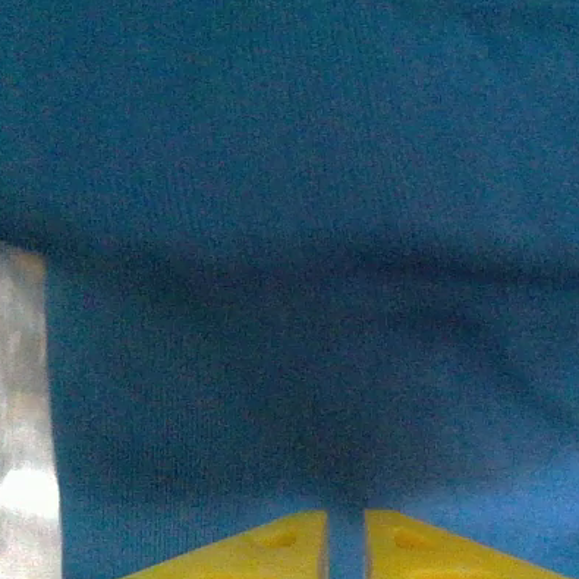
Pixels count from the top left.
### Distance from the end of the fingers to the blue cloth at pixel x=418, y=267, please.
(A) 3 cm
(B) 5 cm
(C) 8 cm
B

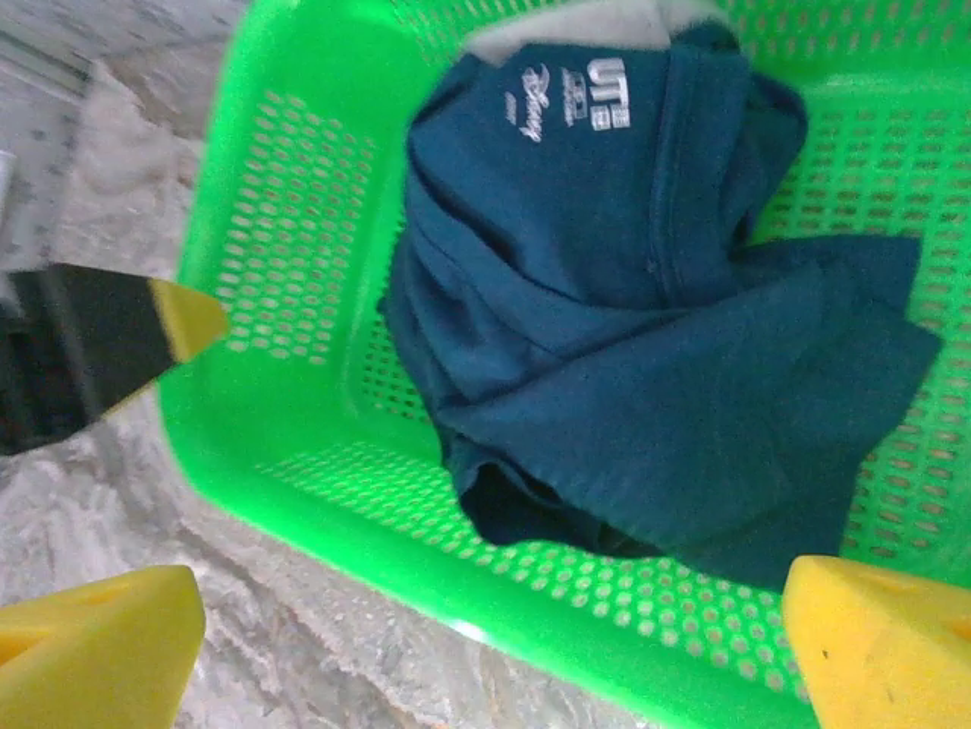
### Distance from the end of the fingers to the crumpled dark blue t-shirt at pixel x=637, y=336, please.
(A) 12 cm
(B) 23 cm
A

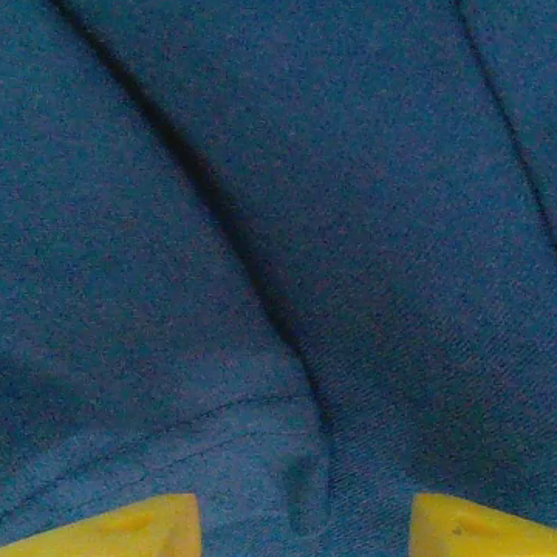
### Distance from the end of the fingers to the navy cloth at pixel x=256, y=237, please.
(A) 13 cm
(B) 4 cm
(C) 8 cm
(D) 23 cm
B

